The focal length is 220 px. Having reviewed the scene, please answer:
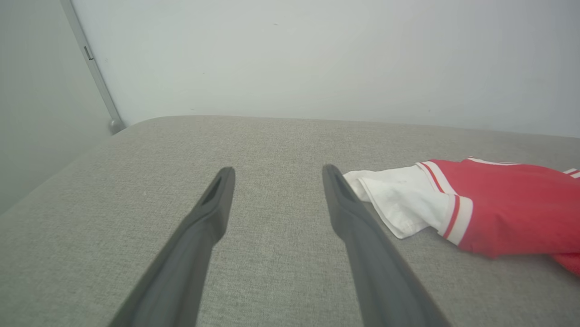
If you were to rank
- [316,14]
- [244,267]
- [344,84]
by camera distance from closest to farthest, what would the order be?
[244,267] → [316,14] → [344,84]

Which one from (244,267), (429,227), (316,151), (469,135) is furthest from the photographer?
(469,135)

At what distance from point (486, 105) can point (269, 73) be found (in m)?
0.578

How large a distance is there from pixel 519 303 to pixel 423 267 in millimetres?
74

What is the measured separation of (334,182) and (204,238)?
53mm

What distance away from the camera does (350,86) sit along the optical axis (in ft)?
1.911

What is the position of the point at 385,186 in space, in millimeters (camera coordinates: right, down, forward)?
(95, 29, 214)

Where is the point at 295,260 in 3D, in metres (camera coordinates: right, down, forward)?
(0.007, 0.090, 0.192)

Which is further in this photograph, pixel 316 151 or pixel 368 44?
pixel 368 44

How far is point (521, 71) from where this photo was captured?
50.5cm

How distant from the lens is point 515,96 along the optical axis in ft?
1.762

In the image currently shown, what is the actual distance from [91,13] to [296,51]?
560 millimetres

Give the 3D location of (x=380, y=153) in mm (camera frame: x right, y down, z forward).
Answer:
(137, -5, 326)

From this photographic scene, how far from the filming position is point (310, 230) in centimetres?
21.6

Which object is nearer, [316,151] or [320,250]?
[320,250]

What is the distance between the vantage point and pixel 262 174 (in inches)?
11.27

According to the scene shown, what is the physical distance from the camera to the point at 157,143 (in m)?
0.369

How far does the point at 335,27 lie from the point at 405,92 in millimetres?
244

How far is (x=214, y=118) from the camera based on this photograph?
471 millimetres

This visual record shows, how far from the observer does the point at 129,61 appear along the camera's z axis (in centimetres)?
62.7

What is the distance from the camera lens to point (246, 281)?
0.588ft

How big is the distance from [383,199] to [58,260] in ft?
1.026

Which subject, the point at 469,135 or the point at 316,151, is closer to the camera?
the point at 316,151
